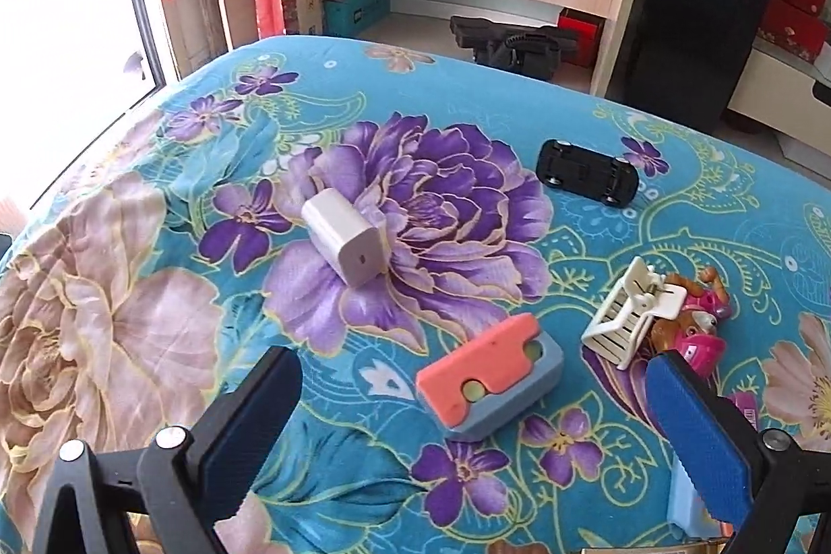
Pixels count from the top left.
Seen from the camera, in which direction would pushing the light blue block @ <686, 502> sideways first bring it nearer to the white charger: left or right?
Left.
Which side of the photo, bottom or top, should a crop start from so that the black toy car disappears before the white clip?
Top.
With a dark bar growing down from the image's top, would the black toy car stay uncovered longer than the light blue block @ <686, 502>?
No.
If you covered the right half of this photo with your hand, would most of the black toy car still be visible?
No.
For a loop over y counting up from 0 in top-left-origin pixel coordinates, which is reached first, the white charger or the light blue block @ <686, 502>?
The white charger.
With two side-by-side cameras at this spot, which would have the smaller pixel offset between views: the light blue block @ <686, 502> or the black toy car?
The black toy car.
